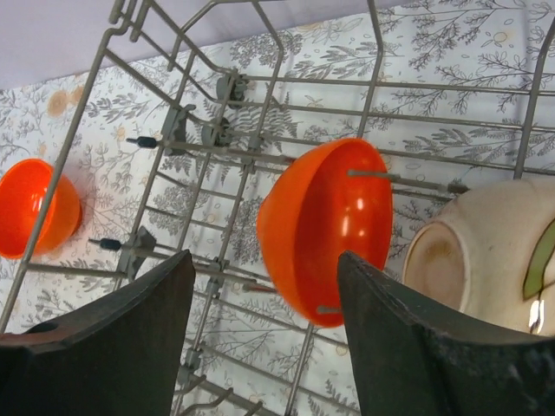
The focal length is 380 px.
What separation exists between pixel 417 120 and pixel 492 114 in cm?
5.4

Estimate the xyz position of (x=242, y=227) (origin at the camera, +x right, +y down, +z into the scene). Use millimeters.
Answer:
(-33, 18, 351)

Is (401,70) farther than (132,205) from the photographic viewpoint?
No

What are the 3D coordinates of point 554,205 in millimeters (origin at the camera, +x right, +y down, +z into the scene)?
(112, -1, 153)

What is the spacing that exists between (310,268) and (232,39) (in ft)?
0.964

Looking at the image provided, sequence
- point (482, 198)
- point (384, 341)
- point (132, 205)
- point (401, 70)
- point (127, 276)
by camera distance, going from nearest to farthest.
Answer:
point (384, 341)
point (482, 198)
point (127, 276)
point (401, 70)
point (132, 205)

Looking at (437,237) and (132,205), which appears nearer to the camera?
(437,237)

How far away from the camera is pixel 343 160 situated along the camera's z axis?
0.220 m

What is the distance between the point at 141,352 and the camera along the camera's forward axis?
87 millimetres

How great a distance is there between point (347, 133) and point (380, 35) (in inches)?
3.52

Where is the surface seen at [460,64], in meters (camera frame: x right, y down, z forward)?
(0.149, -0.117, 0.310)

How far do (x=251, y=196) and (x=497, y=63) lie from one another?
0.230m

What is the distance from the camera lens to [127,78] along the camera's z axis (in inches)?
17.97

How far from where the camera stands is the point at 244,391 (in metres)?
0.318

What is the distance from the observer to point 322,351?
0.301 m

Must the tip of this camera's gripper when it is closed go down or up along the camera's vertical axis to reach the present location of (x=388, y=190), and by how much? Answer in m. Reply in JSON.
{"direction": "up", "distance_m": 0.032}

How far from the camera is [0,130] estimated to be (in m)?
0.536

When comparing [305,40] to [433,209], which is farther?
[305,40]

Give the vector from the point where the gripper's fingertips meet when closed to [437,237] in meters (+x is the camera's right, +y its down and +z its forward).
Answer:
(0.083, -0.005, 0.036)

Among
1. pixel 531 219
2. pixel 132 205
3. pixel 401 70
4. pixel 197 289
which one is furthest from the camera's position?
pixel 132 205

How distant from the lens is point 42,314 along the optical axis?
1.400ft

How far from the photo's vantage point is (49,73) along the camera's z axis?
0.499 m

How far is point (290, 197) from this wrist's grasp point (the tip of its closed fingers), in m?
0.054

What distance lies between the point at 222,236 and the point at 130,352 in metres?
0.280

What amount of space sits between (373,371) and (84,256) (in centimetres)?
40.7

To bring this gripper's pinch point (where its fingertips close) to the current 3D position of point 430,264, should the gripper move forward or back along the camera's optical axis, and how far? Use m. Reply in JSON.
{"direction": "forward", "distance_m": 0.039}

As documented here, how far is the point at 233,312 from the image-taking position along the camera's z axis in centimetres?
33.7
